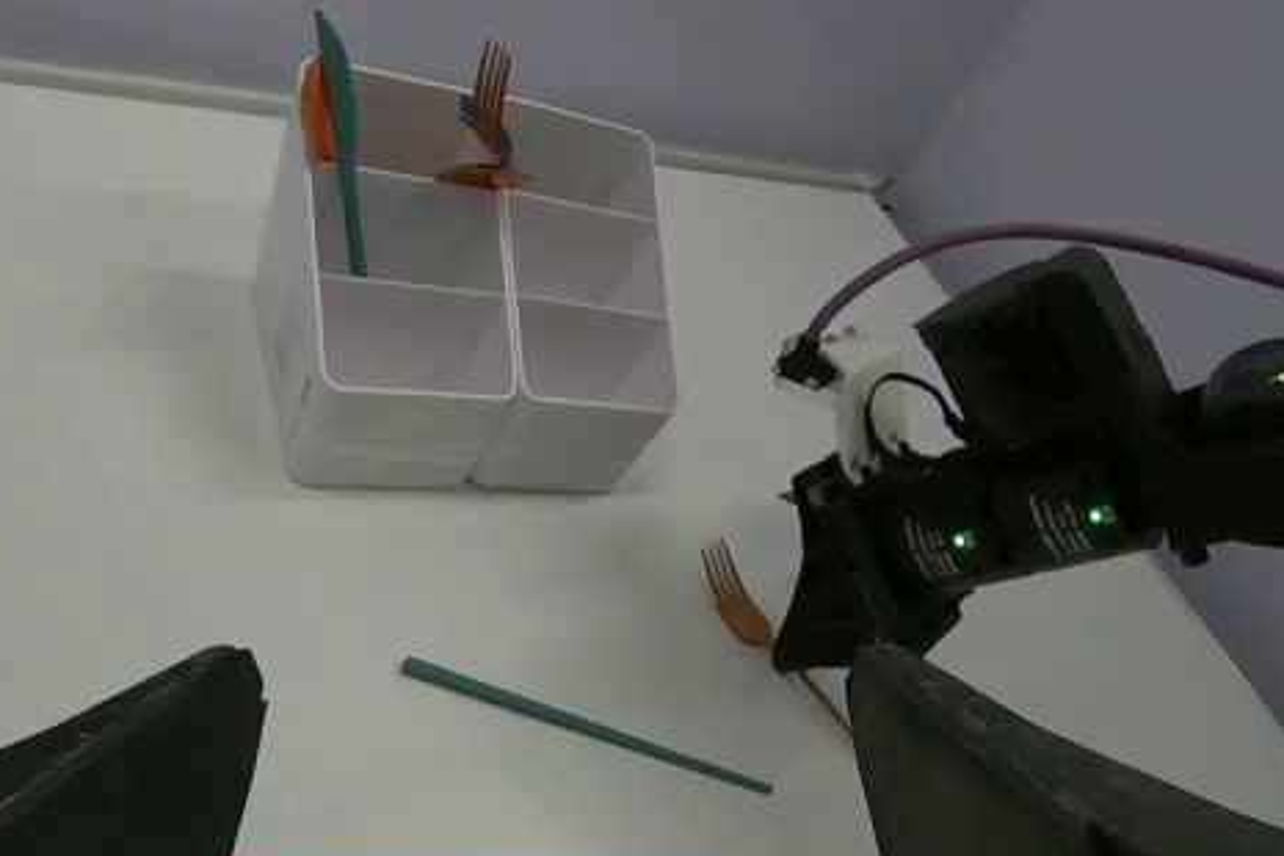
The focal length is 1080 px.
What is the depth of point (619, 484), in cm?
61.8
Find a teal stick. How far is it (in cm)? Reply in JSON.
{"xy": [412, 666], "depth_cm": 48.1}
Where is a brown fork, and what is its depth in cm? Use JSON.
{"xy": [738, 611], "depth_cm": 59.2}
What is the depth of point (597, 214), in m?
0.56
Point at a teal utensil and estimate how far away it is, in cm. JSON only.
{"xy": [332, 56], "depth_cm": 46.6}
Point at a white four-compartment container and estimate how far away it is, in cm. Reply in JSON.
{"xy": [498, 354], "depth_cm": 52.4}
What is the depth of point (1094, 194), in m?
0.89
